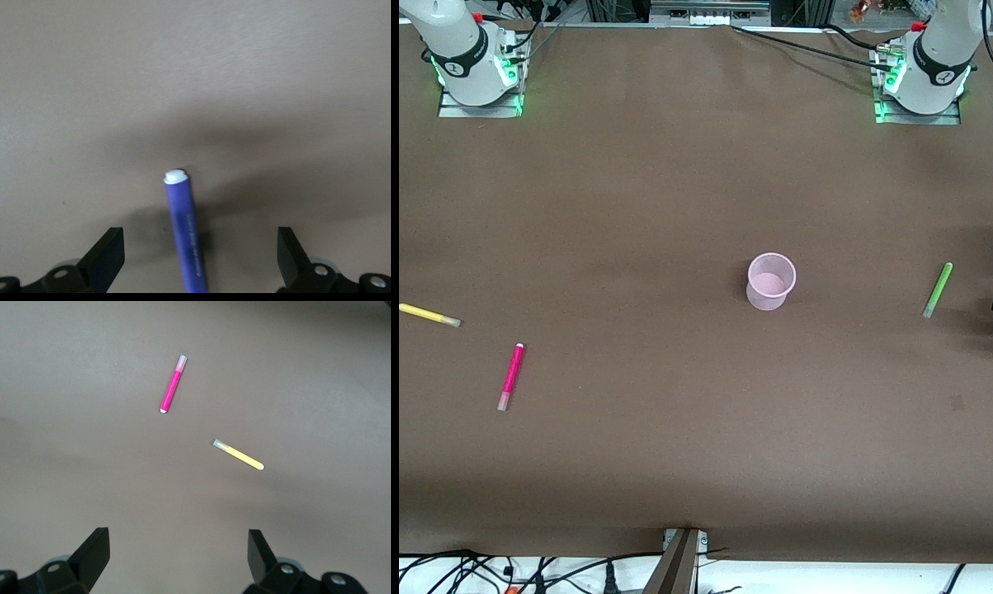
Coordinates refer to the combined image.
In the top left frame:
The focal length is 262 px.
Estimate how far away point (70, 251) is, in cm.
18.3
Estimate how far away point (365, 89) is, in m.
0.152
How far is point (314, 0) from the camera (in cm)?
14.3
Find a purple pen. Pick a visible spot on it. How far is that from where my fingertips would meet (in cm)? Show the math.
Where the fingertips would meet: pixel (201, 233), depth ≈ 16.4 cm
Purple pen: pixel (185, 232), depth ≈ 16.6 cm
Ahead = object depth − fingertip depth = 16.6 − 16.4 = 0.2 cm
Right of the fingertips ≈ -1.0 cm
Down from the fingertips ≈ 0.1 cm
Distance = √(ahead² + right² + down²) = √(0.2² + (-1.0)² + 0.1²) = 1.0 cm
